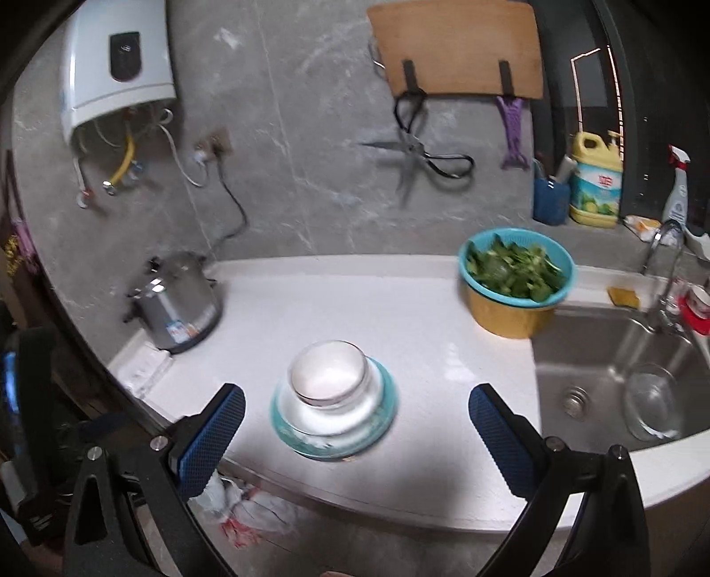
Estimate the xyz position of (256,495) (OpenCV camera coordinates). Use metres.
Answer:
(-0.474, 0.889, 1.003)

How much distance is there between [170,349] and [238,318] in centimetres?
22.4

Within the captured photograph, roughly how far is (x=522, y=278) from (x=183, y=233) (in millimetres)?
1026

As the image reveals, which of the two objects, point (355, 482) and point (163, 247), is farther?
point (163, 247)

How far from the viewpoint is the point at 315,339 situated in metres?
0.605

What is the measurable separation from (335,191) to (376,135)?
18.6 centimetres

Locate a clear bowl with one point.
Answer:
(650, 401)

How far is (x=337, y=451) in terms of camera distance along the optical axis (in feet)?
1.167

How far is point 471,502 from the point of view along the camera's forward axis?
0.273 m

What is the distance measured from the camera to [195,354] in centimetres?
63.0

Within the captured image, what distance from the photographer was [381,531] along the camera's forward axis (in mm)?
838

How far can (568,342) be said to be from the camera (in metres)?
0.573

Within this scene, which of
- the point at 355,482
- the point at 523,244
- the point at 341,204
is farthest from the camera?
the point at 341,204

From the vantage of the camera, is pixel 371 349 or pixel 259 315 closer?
pixel 371 349

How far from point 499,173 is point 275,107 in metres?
0.578

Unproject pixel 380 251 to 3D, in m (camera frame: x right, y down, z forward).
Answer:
(0.065, -0.153, 0.735)

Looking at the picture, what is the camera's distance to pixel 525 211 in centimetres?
53.1

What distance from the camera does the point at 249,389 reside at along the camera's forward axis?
51.2 centimetres
